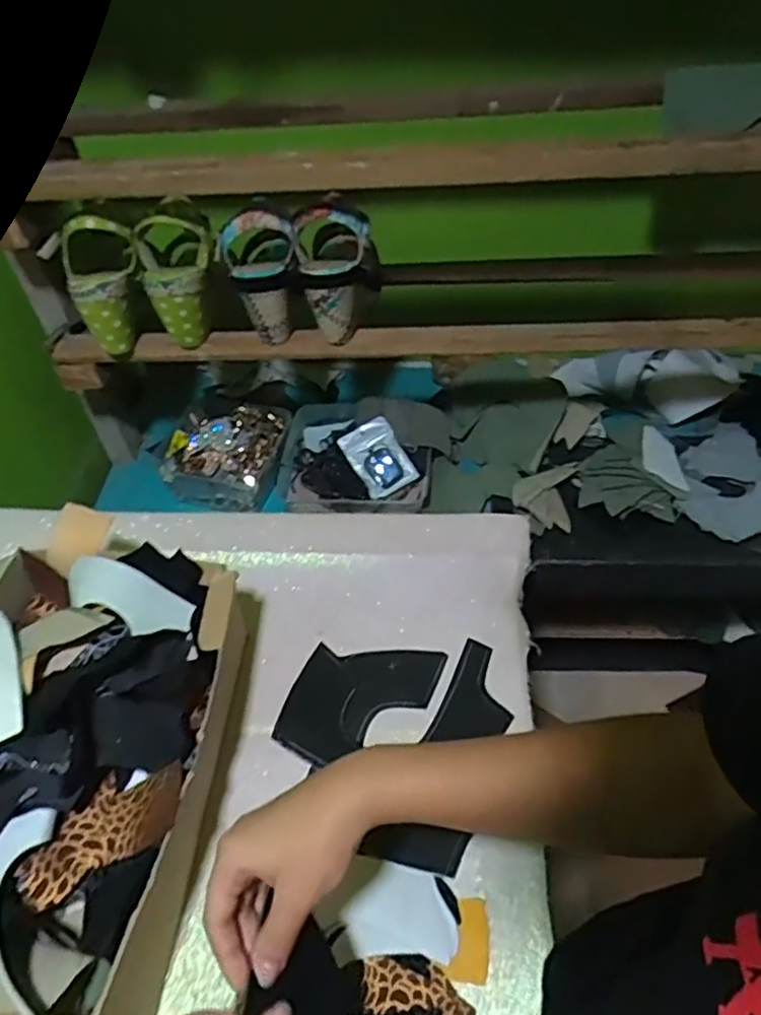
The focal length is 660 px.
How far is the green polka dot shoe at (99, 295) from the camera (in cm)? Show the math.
Edge pixels: (108, 219), (108, 355)
Actual size across the view: about 14.7 cm
Size in the image = 355 - 219 = 136 px
Distance from the camera = focal length * actual size / size in the image = 660 * 14.7 / 136 = 71.3 cm
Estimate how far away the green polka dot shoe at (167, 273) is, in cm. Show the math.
Edge pixels: (181, 218), (181, 348)
Actual size across the view: about 14.2 cm
Size in the image = 348 - 218 = 130 px
Distance from the camera = focal length * actual size / size in the image = 660 * 14.2 / 130 = 72.1 cm
